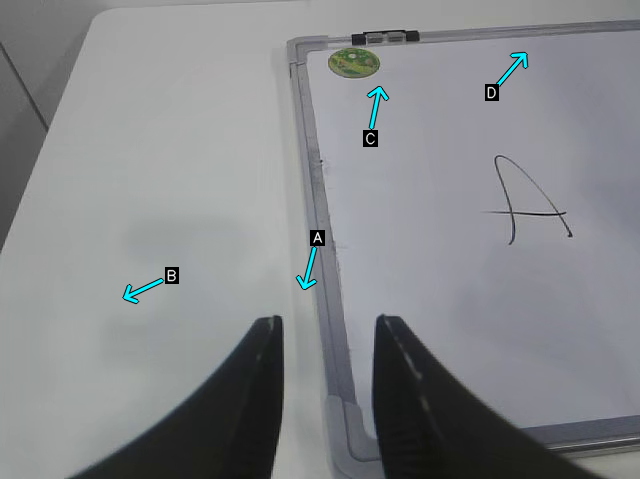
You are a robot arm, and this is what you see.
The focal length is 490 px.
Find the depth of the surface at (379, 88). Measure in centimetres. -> 49.3 cm.
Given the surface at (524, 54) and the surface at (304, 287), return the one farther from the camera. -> The surface at (524, 54).
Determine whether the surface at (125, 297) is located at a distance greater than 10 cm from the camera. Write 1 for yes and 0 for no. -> 1
